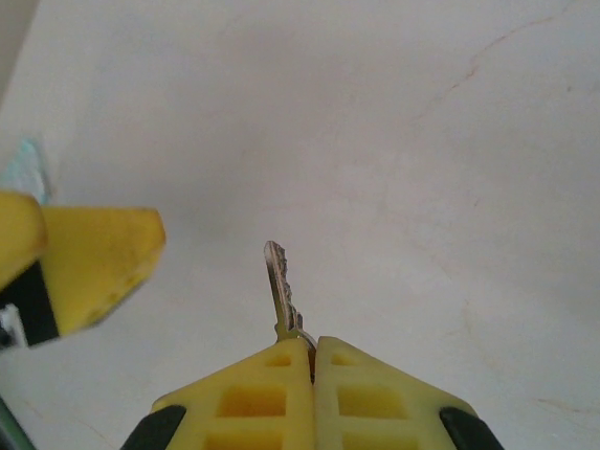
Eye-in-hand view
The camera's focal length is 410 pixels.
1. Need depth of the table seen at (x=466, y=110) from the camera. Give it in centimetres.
It's about 19.8 cm away.
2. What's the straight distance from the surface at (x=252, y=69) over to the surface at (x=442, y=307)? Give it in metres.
Just about 0.199 m.
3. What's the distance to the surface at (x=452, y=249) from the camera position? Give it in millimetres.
Estimated at 190 mm.
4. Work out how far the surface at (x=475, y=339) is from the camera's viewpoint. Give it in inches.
Estimated at 7.0 in.
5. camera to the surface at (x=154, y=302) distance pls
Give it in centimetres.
The camera is 29.4 cm from the surface at (x=154, y=302).
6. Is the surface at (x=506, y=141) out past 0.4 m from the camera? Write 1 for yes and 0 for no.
0
